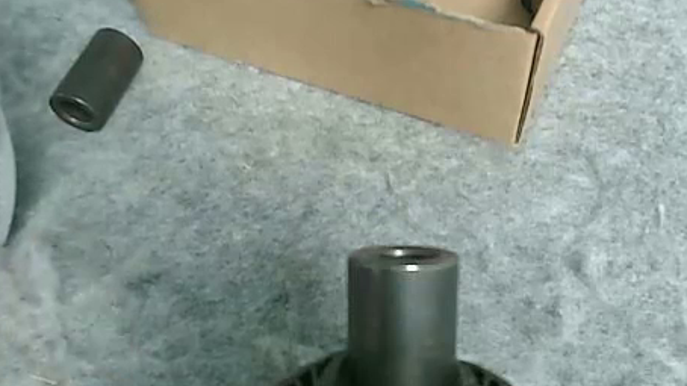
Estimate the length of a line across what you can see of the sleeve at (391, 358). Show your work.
Real size: about 1.8 cm
Edge pixels: (351, 358), (455, 360)
Size in the image = sqrt((455 - 351)^2 + (360 - 358)^2) = 104 px
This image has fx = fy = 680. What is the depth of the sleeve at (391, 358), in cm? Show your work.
Depth = focal length * real size / size in the image = 680 * 1.8 / 104 = 11.8 cm
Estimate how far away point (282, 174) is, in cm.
22.7
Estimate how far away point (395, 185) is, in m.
0.227
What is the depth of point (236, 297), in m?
0.201
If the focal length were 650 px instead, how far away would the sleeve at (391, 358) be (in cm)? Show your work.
Depth = focal length * real size / size in the image = 650 * 1.8 / 104 = 11.2 cm
